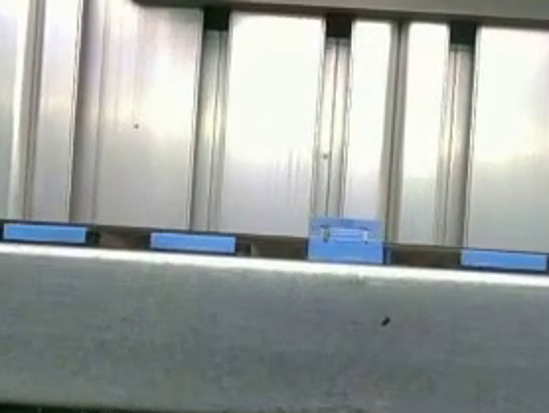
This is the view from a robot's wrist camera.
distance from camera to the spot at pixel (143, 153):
26 cm
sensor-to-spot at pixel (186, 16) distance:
26 cm
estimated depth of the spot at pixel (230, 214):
25 cm
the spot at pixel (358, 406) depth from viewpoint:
8 cm
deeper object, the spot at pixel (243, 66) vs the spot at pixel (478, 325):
The spot at pixel (243, 66)
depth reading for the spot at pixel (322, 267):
8 cm
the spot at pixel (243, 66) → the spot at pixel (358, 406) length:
19 cm
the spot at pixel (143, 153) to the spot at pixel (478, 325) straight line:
19 cm
